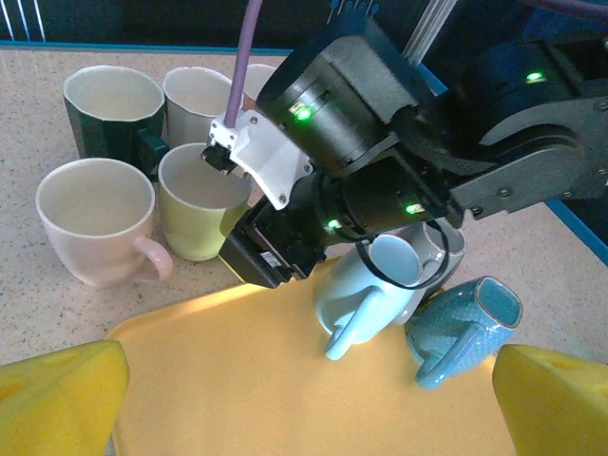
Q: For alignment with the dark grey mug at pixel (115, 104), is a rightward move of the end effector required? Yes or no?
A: No.
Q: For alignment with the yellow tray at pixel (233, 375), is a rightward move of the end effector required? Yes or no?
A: No.
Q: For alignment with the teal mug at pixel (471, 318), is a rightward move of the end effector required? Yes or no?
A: Yes.
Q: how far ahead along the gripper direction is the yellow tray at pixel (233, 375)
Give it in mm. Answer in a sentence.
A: The approach-axis offset between the TCP and the yellow tray at pixel (233, 375) is 165 millimeters.
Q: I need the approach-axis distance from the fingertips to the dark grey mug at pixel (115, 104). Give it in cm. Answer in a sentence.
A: In the pointing direction, the distance still to close between the jaws and the dark grey mug at pixel (115, 104) is 30.5 centimeters.
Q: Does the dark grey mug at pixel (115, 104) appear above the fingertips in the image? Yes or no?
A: Yes.
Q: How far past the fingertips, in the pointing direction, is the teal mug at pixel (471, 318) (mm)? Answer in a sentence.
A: The fingertips would draw even with the teal mug at pixel (471, 318) after a forward move of 199 millimeters.
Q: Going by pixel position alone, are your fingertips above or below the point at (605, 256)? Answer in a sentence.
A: In the 2D image, the fingertips are below the point at (605, 256).
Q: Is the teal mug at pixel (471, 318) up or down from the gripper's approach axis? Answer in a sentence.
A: In the gripper frame, pointing straight at the teal mug at pixel (471, 318) requires the gripper to move down.
